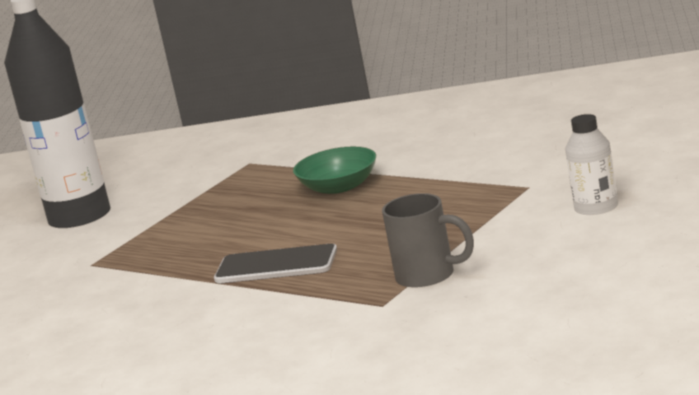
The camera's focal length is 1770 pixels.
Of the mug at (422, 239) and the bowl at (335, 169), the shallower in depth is the mug.
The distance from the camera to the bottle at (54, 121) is 7.6 ft.
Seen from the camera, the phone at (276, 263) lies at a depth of 6.9 ft.
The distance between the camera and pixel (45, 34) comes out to 7.6 ft.
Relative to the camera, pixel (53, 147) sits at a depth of 7.7 ft.
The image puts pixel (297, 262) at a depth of 6.9 ft.
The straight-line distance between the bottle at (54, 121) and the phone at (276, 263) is 1.3 ft.
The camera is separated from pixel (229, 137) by 8.5 ft.
